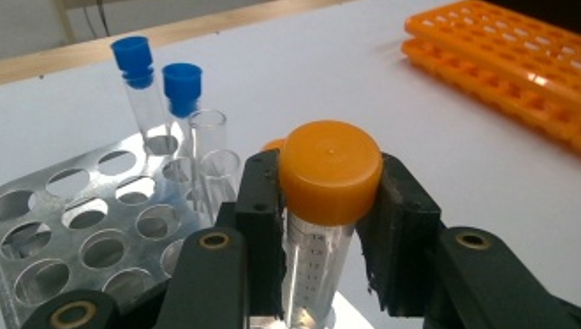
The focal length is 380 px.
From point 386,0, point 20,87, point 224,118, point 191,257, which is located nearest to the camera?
point 191,257

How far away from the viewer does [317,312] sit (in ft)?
0.359

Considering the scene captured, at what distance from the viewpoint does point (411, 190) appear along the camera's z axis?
0.085 m

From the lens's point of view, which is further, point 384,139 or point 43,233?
point 384,139

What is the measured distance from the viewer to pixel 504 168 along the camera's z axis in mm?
314

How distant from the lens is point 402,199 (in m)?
0.081

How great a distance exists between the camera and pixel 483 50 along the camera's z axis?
0.363m

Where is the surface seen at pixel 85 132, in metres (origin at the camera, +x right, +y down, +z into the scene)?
(-0.172, -0.027, 0.315)

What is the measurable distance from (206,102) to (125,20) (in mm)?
1796

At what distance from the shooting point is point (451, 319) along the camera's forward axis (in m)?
0.072

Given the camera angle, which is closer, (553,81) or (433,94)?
(553,81)

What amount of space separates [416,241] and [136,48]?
14.0cm

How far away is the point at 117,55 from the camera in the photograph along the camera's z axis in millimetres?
162

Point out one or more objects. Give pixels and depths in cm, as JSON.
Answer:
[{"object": "orange-capped tube", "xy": [321, 220], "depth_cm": 9.1}, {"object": "metal rack", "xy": [66, 229], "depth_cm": 15.3}]

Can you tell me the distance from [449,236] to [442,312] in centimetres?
1.5

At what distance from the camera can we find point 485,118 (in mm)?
364

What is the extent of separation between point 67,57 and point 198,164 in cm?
39.1

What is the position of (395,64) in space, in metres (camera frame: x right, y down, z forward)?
(0.116, -0.112, 0.433)
